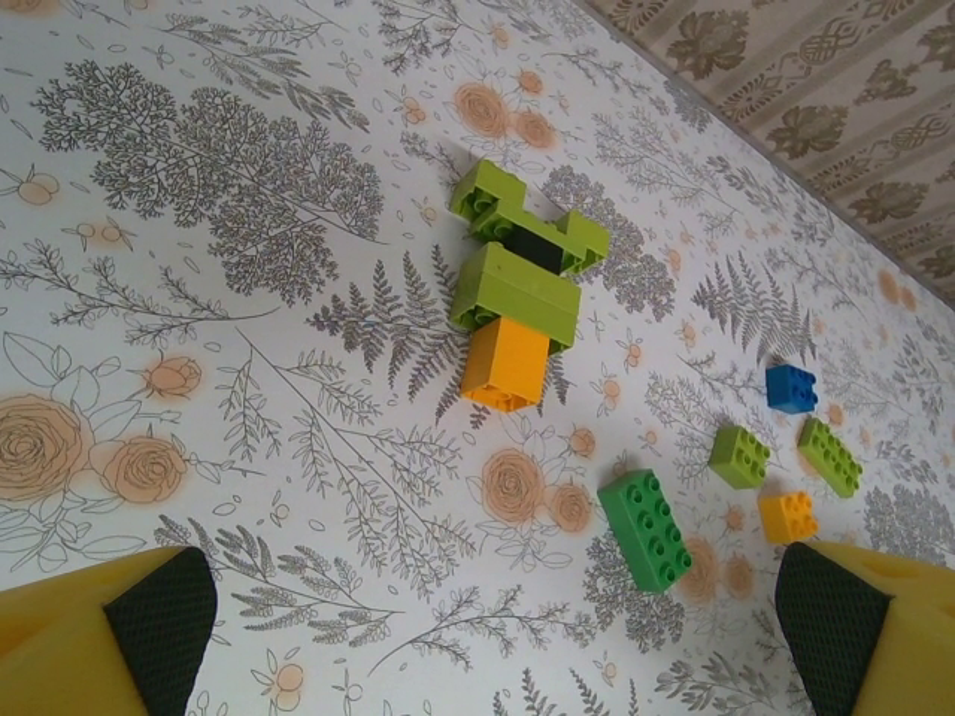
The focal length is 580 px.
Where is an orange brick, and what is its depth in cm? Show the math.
Pixel: (505, 363)
Opposite edges: (497, 408), (516, 322)
Apparent size = √((516 - 497)² + (408 - 322)²) = 88 px
Real size ≈ 4.9 cm
Depth = focal length × real size / apparent size = 580 × 4.9 / 88 = 32.3 cm
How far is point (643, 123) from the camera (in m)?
0.464
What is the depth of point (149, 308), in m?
0.248
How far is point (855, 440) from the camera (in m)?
0.506
